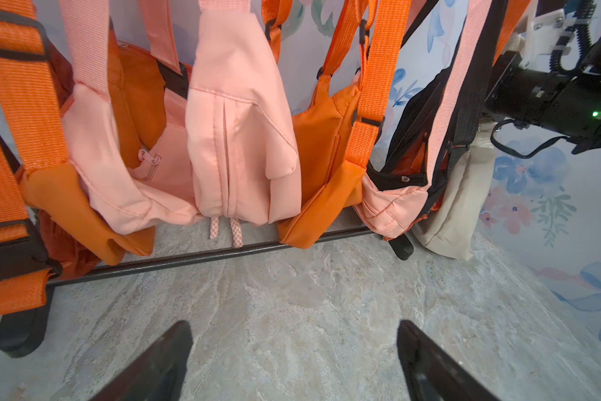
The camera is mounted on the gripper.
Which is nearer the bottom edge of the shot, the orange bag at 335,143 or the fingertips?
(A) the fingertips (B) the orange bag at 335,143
A
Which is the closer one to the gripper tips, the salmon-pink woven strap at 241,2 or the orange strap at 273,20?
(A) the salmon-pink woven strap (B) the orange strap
A
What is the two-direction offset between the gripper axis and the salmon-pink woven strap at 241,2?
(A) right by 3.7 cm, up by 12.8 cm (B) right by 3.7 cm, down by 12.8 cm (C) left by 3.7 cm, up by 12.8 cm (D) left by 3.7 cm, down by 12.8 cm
C
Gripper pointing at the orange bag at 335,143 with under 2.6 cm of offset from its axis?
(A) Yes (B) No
B
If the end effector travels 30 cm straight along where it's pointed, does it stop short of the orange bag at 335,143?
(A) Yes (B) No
B
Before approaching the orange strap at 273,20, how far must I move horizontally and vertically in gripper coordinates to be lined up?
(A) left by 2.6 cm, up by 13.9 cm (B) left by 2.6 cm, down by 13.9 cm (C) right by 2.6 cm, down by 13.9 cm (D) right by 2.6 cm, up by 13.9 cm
A
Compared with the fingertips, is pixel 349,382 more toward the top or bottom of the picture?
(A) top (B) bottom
B
